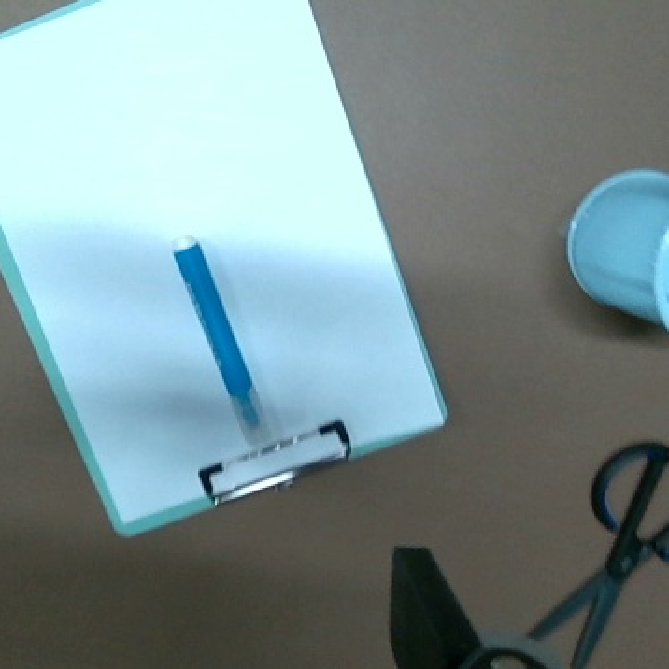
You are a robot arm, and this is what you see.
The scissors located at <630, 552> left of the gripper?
no
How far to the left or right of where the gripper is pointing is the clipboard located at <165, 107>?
0.026 m left
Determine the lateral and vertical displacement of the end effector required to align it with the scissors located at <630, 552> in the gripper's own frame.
0.266 m right, then 0.133 m down
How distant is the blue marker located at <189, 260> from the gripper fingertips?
0.267 m
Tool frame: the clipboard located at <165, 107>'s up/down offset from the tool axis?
0.141 m up
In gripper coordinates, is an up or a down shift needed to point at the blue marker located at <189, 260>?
up
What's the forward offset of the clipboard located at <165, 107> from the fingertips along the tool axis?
0.269 m
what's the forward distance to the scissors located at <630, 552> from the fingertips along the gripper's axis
0.277 m
